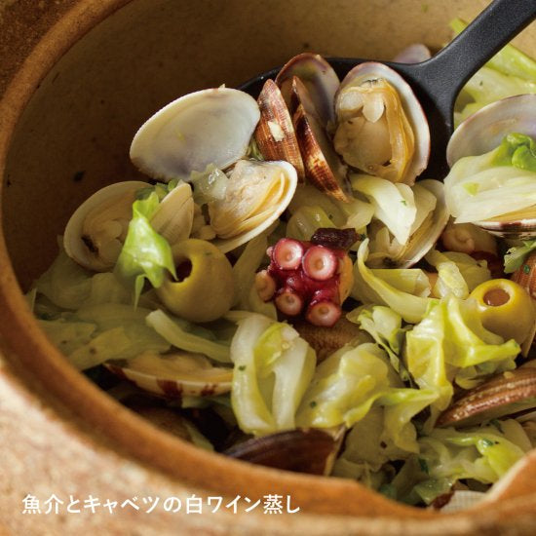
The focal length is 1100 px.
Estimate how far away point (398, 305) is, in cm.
29.5
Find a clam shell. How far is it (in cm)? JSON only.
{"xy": [196, 134], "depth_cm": 30.9}
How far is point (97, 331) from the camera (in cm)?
27.3
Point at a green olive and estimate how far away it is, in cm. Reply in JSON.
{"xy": [199, 282], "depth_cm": 27.6}
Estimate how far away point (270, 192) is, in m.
0.299
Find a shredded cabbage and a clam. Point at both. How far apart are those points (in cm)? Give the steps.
Shredded cabbage: at (454, 350), depth ≈ 28.0 cm
Clam: at (114, 219), depth ≈ 29.9 cm
Gap across the image ≈ 9.5 cm
Depth gap = 29.9 − 28.0 = 1.9 cm
Straight-line distance = √(gap across the image² + depth gap²) = √(9.5² + 1.9²) = 9.7 cm
